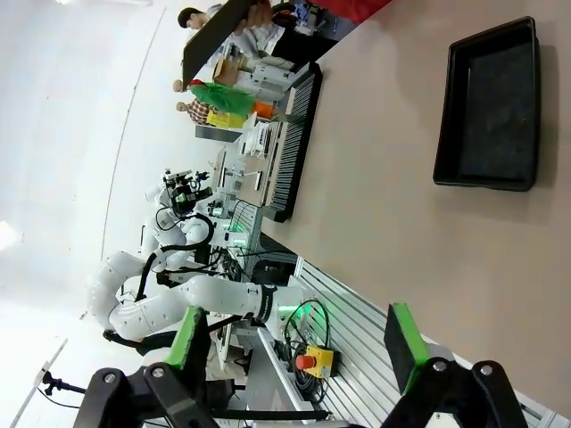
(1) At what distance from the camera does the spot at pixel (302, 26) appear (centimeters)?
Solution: Depth: 327.3 cm.
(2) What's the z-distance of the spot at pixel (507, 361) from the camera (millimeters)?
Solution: 229 mm from the camera.
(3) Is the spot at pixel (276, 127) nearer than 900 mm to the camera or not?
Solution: no
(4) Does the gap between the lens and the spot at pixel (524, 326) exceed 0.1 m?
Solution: yes
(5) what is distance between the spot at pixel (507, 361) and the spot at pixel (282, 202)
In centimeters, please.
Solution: It's about 75.5 cm.
